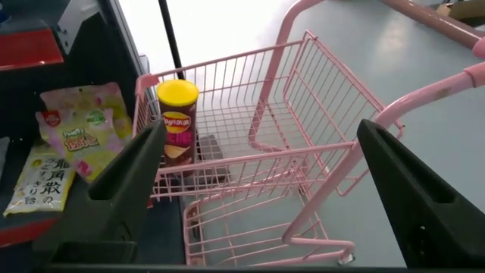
> Is the yellow lid small enough across to fit a 90 millimetres opening?
yep
> Which one is closer to the lens, the yellow-printed packet at pixel (76,131) or the yellow lid, in this image?
The yellow lid is closer to the camera.
